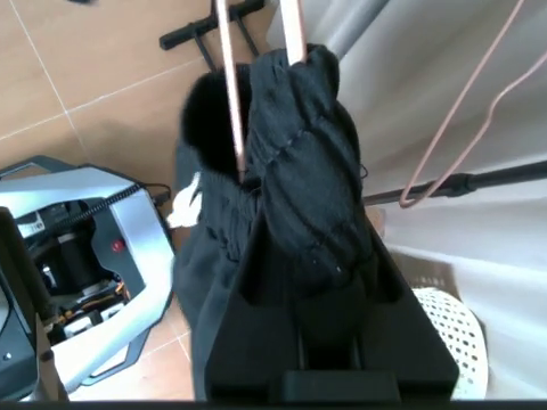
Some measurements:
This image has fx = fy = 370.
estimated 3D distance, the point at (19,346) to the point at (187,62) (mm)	1112
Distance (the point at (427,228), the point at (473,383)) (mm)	488
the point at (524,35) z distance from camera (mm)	507
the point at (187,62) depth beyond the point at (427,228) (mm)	172
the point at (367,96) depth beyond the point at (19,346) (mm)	673
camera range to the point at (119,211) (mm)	980
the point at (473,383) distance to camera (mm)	1090
